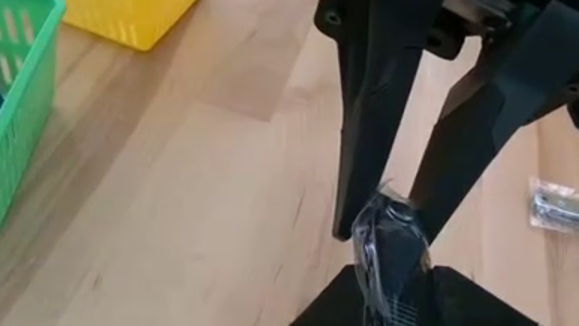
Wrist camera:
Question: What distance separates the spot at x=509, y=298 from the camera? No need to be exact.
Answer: 24 cm

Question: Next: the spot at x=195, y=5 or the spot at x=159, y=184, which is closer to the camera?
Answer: the spot at x=159, y=184

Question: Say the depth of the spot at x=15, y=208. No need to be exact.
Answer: 23 cm

